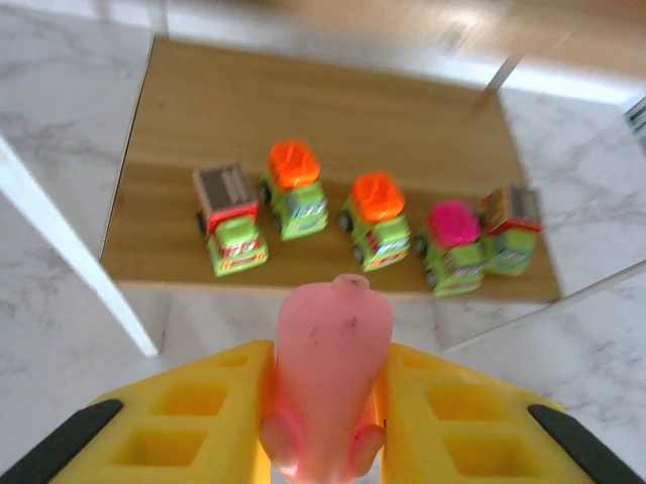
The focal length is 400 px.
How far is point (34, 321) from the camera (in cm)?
33.7
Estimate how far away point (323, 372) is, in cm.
7.8
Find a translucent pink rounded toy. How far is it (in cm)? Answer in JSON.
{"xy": [333, 318], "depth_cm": 8.1}
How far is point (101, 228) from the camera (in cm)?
38.5
